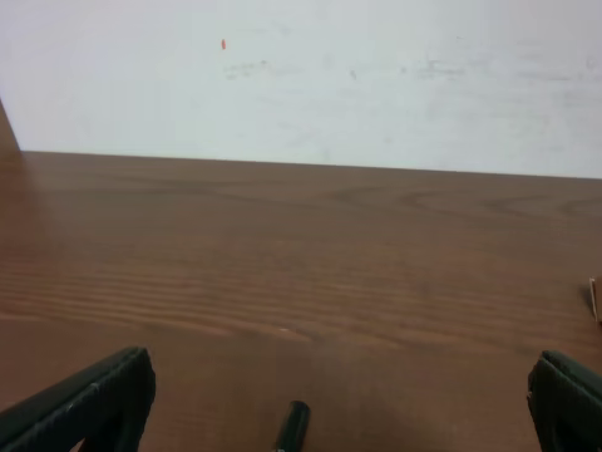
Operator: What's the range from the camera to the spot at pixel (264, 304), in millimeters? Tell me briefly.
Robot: The camera sees the spot at pixel (264, 304) at a depth of 361 mm.
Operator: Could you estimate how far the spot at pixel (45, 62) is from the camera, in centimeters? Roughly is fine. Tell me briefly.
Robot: The spot at pixel (45, 62) is at a depth of 59 cm.
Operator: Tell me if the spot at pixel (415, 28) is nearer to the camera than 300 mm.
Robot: No.
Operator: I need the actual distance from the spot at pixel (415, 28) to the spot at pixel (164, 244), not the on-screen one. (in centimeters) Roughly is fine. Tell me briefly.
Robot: From the spot at pixel (415, 28) to the spot at pixel (164, 244) it is 39 cm.
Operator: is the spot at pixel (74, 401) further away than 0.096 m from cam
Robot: No.
